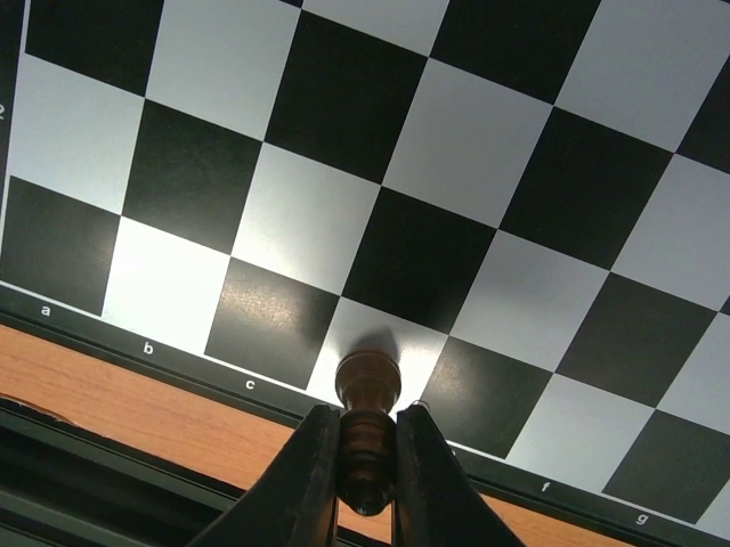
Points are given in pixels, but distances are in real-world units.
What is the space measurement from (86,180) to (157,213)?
0.069 feet

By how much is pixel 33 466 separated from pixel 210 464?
0.085 m

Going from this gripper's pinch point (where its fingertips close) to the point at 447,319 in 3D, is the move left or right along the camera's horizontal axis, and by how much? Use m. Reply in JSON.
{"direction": "right", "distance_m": 0.021}

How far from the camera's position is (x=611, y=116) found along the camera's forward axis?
105mm

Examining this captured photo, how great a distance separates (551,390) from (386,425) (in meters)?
0.061

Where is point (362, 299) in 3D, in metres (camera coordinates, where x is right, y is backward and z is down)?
(-0.001, -0.122, 0.007)

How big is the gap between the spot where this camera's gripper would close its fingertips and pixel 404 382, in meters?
0.034

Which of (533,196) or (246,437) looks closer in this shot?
(533,196)

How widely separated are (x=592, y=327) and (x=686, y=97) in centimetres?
6.0

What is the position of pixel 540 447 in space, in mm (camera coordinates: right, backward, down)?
(52, -132, 52)

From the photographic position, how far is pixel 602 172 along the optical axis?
0.356ft

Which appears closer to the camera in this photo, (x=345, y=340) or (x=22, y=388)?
(x=345, y=340)

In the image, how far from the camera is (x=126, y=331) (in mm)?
129

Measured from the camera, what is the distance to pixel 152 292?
12.5cm

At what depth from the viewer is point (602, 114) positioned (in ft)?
0.344

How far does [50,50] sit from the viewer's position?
0.359 feet

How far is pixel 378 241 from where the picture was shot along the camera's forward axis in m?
0.117

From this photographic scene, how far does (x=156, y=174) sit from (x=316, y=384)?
7.2 centimetres

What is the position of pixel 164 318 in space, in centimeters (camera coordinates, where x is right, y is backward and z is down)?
(-5.8, -12.7, 1.3)

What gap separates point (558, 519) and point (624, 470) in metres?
0.026

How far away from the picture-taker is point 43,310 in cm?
12.9

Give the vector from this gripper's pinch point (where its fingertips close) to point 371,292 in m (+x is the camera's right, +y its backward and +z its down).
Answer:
(0.000, -0.026, -0.029)

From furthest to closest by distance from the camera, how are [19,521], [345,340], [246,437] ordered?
[19,521] → [246,437] → [345,340]

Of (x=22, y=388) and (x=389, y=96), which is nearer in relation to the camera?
(x=389, y=96)

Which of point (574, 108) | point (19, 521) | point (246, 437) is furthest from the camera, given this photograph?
point (19, 521)

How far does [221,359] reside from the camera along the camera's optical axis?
0.130m

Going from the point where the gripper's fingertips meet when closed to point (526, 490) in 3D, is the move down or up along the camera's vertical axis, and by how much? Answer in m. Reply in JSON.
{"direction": "down", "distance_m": 0.033}
